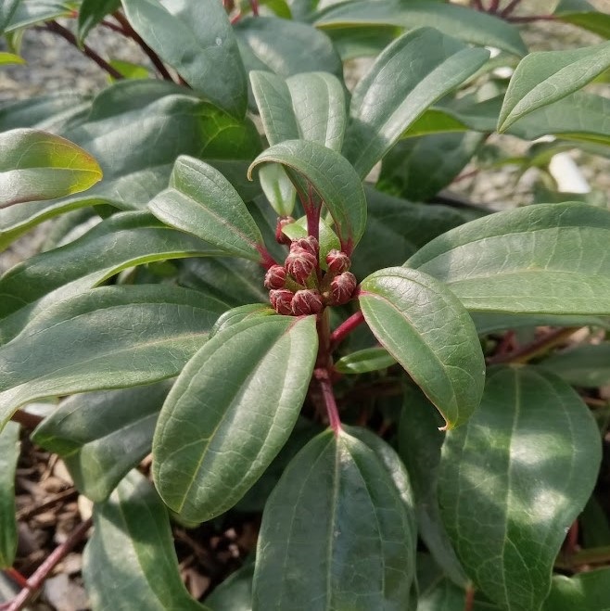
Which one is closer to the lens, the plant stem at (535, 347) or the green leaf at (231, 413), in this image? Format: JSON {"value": "green leaf"}
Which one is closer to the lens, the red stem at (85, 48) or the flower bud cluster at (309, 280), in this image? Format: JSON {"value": "flower bud cluster"}
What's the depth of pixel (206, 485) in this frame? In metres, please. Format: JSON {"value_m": 0.243}
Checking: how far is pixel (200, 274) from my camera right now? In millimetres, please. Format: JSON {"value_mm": 331}
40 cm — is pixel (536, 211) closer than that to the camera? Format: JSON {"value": true}
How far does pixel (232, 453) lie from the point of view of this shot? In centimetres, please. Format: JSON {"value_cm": 24.2}
